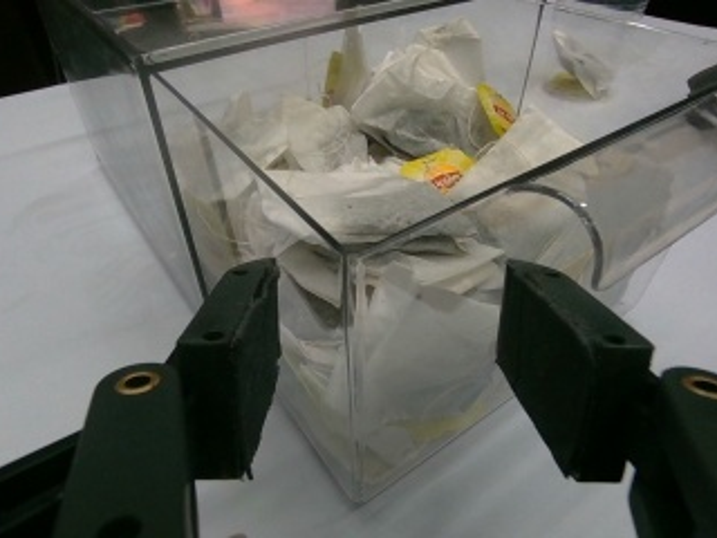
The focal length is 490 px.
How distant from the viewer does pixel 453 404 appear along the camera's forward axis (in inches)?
5.06

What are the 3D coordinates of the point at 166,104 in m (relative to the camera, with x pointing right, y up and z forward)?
(-0.048, 0.041, 0.120)

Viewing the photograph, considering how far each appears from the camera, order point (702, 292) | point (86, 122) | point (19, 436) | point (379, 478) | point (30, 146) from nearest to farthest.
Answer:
point (379, 478), point (19, 436), point (702, 292), point (86, 122), point (30, 146)

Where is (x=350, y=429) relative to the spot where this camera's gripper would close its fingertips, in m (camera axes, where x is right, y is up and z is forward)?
(-0.008, -0.026, -0.013)

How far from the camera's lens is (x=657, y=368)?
0.188m

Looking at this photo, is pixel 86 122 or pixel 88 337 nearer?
pixel 88 337

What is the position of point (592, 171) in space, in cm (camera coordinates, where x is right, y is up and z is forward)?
(4.9, 2.0, 10.3)

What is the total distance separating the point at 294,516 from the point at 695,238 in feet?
0.762

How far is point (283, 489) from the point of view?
0.152 metres

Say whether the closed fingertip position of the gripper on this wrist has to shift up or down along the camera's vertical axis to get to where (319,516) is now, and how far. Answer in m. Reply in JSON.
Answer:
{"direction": "down", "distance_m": 0.067}

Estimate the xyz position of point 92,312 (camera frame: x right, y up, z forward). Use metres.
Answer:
(-0.115, -0.019, 0.207)

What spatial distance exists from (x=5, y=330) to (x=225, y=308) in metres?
0.176

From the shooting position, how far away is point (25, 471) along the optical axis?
5.9 cm

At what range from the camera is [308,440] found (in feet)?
0.534

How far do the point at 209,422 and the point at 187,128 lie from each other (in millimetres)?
71

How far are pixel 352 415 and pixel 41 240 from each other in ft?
0.728

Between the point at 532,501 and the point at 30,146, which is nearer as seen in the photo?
the point at 532,501

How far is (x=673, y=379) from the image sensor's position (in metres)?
0.065

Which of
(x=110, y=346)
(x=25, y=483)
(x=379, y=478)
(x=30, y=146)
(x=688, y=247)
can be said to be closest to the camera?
(x=25, y=483)

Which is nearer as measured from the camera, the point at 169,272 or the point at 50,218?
the point at 169,272

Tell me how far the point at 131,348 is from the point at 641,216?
183 mm

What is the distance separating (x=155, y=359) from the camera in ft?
0.617

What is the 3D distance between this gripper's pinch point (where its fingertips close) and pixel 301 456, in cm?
7.6

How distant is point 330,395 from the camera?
0.332 ft

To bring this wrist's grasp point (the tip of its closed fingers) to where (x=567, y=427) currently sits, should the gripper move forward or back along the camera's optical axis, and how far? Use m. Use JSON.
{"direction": "back", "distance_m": 0.040}

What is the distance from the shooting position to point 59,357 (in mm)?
189
